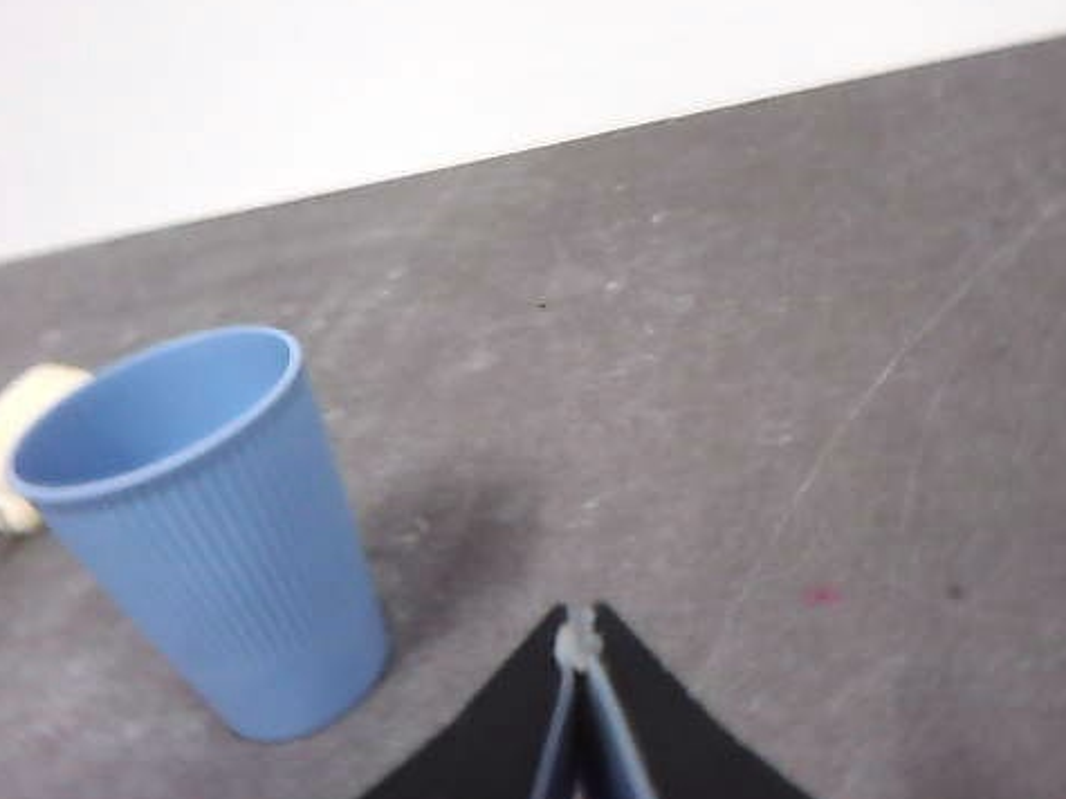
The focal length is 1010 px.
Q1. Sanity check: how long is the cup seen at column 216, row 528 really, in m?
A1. At full length, the cup seen at column 216, row 528 measures close to 0.123 metres.

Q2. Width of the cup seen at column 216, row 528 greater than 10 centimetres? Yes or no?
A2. no

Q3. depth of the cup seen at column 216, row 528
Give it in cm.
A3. The distance between the lens and the cup seen at column 216, row 528 is 26.1 centimetres.

